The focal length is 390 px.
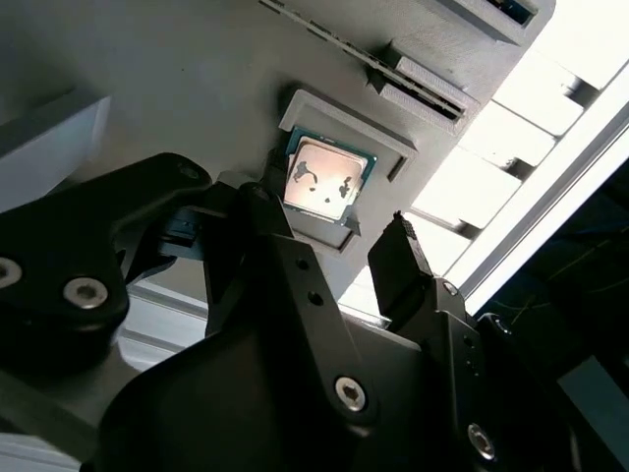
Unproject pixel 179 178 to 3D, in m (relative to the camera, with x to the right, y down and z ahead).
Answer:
(-0.035, -0.015, 0.102)

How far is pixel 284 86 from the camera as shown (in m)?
0.159

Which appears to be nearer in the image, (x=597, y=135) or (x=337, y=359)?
(x=337, y=359)

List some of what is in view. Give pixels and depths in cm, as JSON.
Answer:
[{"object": "cpu", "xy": [329, 177], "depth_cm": 16.4}]

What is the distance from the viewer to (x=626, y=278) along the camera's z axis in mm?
1306

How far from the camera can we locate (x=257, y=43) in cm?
15.0

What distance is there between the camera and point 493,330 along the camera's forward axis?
10.8 centimetres

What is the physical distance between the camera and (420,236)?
21.0 cm

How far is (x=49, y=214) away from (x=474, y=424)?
8.8 cm

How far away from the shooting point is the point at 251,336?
0.248 feet

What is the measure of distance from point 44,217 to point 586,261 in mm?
1509

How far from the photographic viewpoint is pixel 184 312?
23.9 cm

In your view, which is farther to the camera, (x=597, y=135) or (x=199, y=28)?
(x=597, y=135)

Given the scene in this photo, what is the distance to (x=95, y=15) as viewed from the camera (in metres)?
0.145

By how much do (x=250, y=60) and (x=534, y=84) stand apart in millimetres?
123

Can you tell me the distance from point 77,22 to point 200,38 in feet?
0.151

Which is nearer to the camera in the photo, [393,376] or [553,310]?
[393,376]

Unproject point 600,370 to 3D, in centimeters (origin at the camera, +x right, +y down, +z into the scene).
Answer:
(104.5, 49.6, 140.1)
